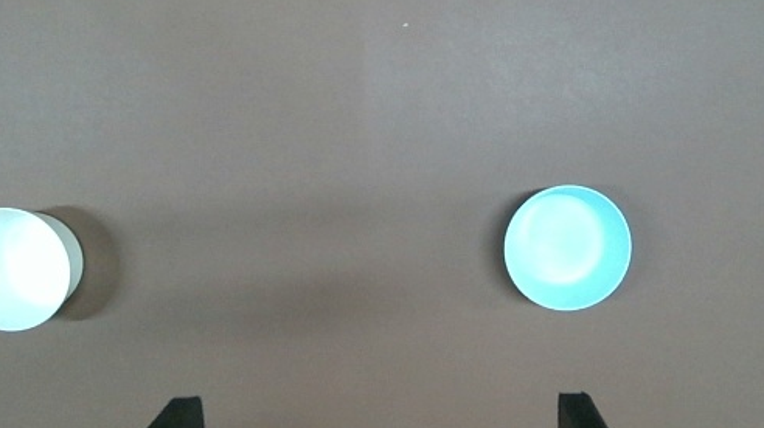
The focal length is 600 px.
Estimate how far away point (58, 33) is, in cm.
59.2
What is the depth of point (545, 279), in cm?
59.6
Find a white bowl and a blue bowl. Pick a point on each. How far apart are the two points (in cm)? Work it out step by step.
White bowl: pixel (13, 269), depth: about 58.0 cm
Blue bowl: pixel (569, 248), depth: about 59.8 cm
Offset across the image: about 54.5 cm
Depth offset = 59.8 - 58.0 = 1.8 cm
Straight-line distance = sqrt(offset across the image^2 + depth offset^2) = sqrt(54.5^2 + 1.8^2) = 54.5 cm
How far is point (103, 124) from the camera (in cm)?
59.9
